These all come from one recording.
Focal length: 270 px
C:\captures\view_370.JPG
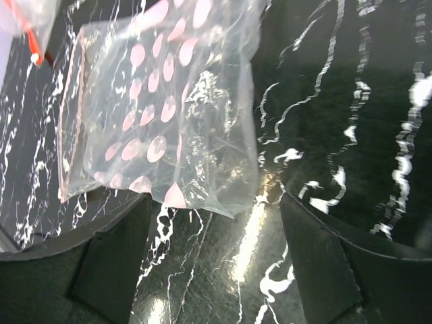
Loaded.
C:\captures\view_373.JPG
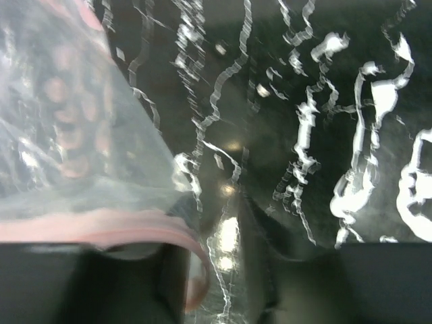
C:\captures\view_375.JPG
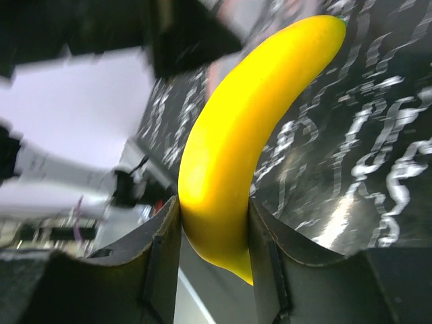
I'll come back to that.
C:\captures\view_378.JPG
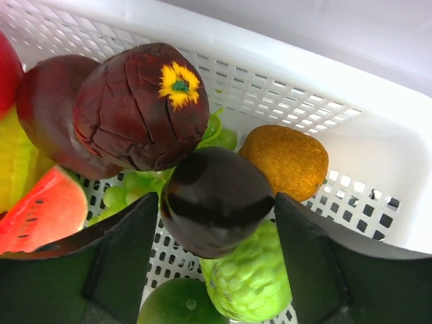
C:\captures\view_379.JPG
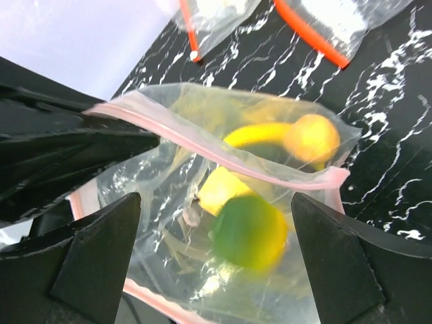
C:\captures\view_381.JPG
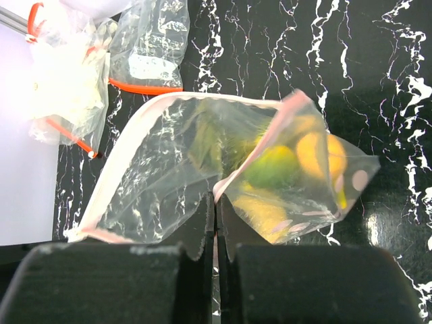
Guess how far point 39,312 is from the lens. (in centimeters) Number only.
2.9
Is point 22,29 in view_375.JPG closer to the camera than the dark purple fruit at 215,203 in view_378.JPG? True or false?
false
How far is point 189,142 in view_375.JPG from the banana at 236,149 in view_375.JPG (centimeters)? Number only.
2.4
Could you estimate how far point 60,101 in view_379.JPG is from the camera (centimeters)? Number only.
10.4
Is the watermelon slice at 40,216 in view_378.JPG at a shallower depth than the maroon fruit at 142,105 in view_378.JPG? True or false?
false
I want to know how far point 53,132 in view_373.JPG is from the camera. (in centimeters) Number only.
29.1
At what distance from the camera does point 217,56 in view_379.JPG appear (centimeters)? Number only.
52.7
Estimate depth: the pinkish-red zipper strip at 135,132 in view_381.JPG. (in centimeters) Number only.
19.5
